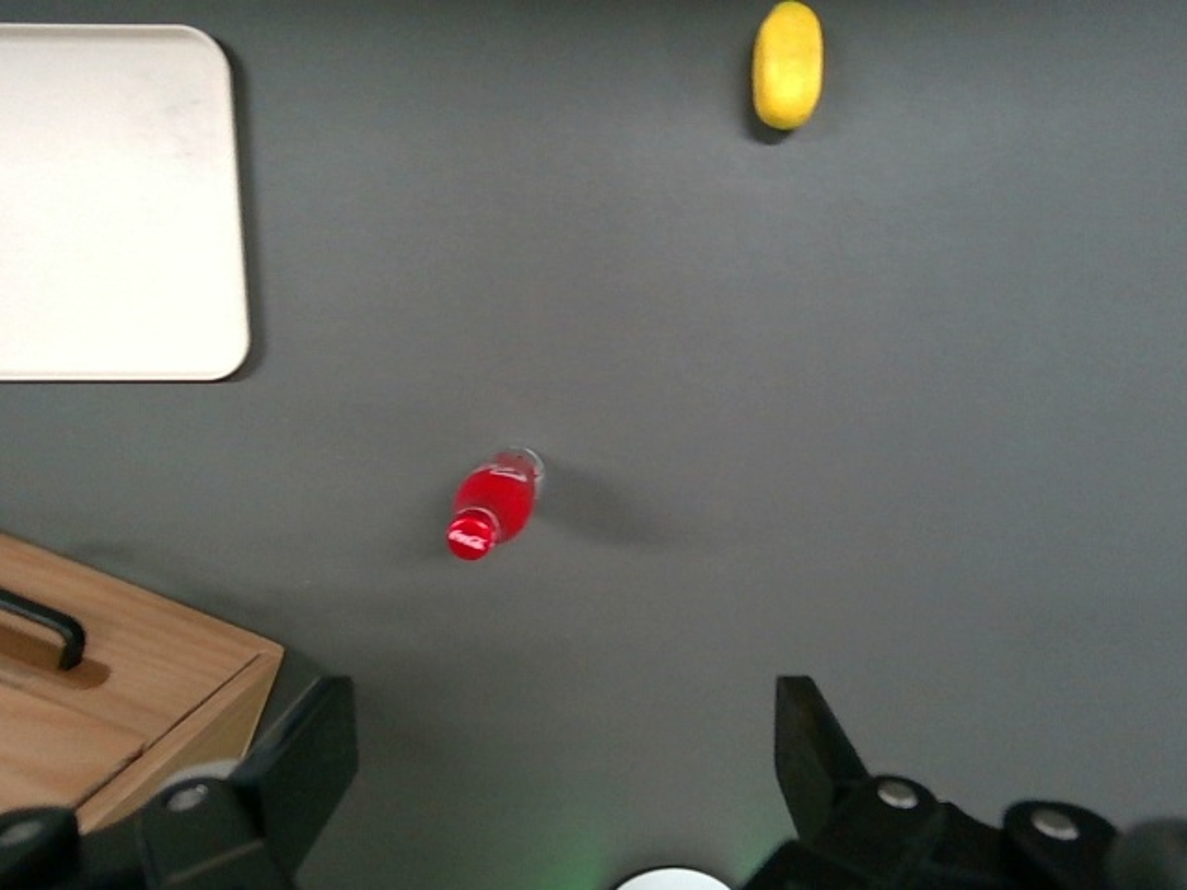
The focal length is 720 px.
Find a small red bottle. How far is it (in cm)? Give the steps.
Location: (496, 495)
Edge pixels: (460, 487), (527, 520)
Size in pixels = √((527 - 460)² + (520 - 487)²) = 75 px
Actual size ≈ 5.0 cm
Depth = focal length · actual size / size in pixels = 720 · 5.0 / 75 = 48.0 cm
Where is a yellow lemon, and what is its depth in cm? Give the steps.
Location: (789, 45)
Edge pixels: (753, 64), (822, 64)
Size in pixels = 822 - 753 = 69 px
Actual size ≈ 4.8 cm
Depth = focal length · actual size / size in pixels = 720 · 4.8 / 69 = 50.1 cm
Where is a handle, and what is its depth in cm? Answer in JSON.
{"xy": [60, 622], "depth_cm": 50.7}
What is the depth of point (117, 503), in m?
0.605
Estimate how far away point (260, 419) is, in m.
0.597
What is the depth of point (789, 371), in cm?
59.0
